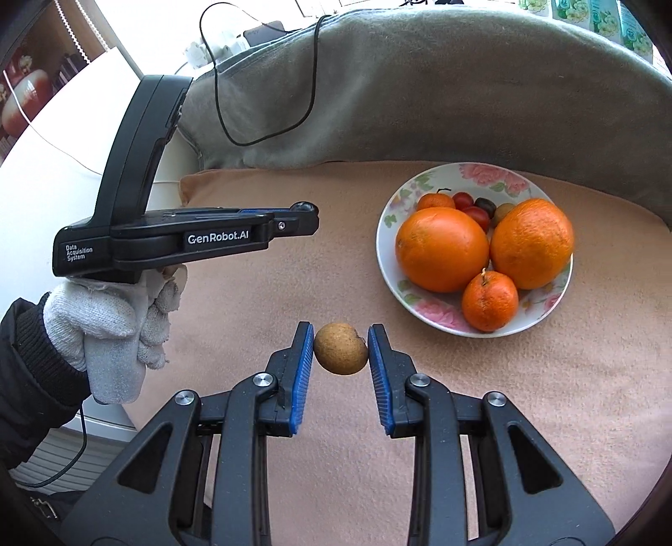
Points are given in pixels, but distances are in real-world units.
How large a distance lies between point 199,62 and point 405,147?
32.8 centimetres

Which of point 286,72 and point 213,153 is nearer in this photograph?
point 286,72

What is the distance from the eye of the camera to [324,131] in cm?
26.9

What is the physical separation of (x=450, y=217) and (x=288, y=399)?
14.9 cm

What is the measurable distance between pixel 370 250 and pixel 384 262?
0.046 m

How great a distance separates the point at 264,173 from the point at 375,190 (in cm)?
20.4

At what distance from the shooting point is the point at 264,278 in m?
0.280

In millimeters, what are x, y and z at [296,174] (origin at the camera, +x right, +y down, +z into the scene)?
(-59, -132, 356)

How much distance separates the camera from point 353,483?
0.469 ft

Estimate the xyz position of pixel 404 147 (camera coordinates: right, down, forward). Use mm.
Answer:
(72, -126, 251)

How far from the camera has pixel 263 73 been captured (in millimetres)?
220

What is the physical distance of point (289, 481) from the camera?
15.6 centimetres

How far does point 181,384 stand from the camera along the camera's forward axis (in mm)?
243

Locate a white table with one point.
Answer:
(63, 139)

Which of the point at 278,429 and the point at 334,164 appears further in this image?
the point at 334,164

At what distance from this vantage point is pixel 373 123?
0.751ft

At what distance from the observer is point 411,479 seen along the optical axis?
13.2 centimetres

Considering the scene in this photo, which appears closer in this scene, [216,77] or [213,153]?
[216,77]

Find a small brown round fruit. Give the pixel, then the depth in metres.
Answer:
(341, 348), 0.105 metres
